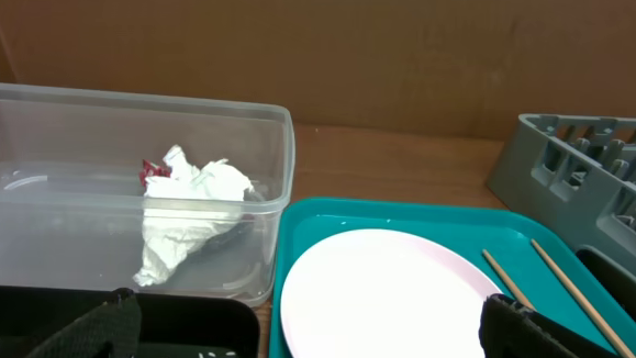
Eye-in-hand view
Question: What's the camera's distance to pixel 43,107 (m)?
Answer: 0.355 m

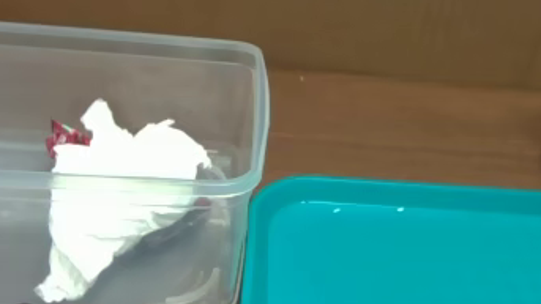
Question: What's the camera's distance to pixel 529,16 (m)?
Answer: 0.574 m

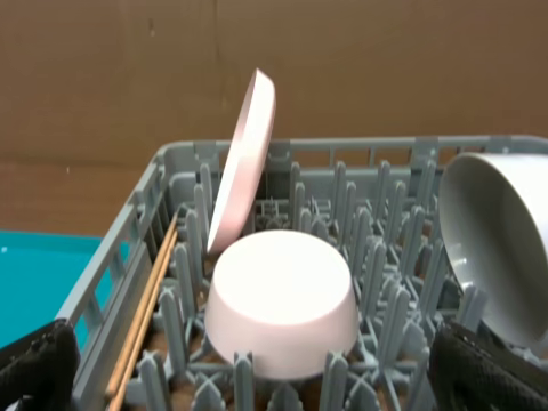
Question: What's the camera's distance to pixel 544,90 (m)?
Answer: 0.532 m

